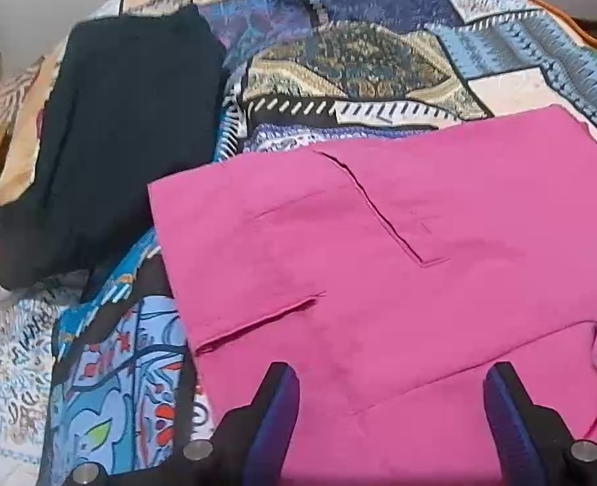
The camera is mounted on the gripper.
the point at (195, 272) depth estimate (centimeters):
16.3
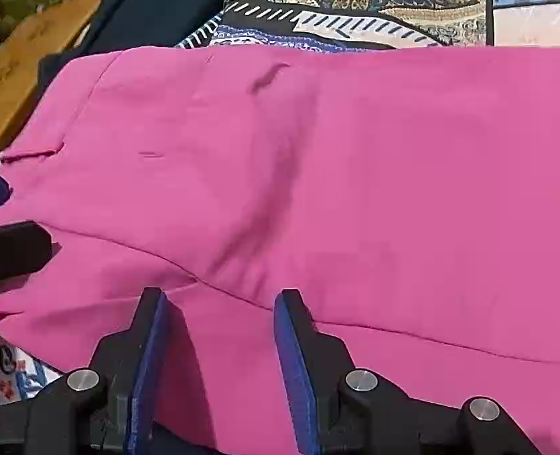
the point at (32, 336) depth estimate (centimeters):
11.2
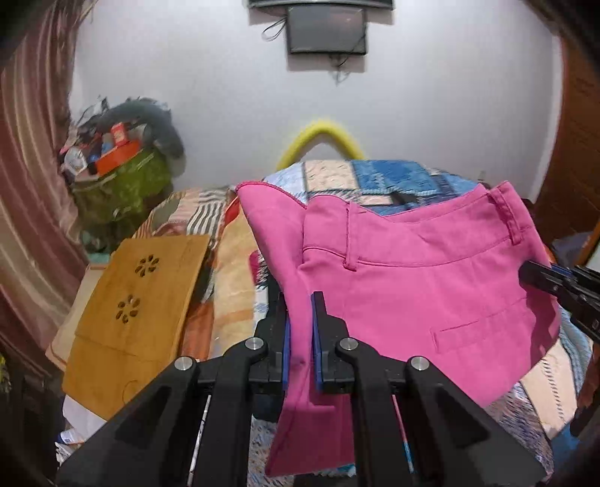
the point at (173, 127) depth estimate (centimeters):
109.1
